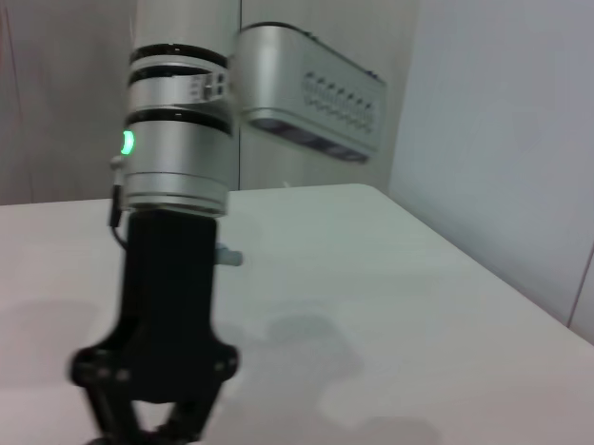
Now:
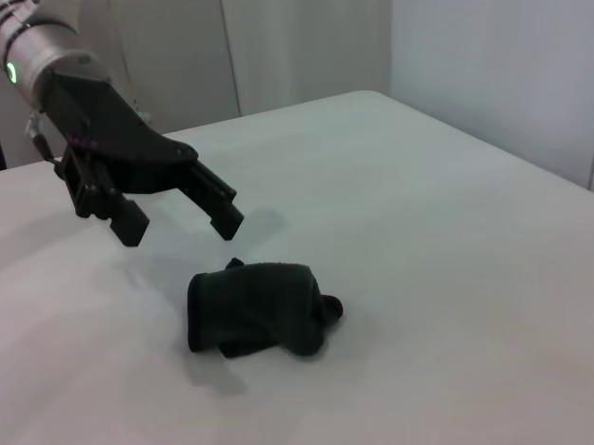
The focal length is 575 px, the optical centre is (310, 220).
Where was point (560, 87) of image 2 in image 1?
[551, 222]
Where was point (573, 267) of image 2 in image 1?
[547, 412]
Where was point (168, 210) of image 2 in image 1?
hidden
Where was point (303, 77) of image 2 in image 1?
[305, 159]
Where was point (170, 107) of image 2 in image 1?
hidden
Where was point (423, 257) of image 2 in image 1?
[397, 376]
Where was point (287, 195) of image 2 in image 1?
[270, 285]
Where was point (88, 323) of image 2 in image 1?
[42, 397]
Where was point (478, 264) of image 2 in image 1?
[452, 394]
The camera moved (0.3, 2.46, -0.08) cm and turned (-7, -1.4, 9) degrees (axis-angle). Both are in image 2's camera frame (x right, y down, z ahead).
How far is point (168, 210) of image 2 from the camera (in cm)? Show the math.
In image 1: hidden, so can't triangulate
Depth: about 58.2 cm
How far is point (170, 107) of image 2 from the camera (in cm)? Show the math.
In image 1: hidden, so can't triangulate
Depth: about 188.2 cm
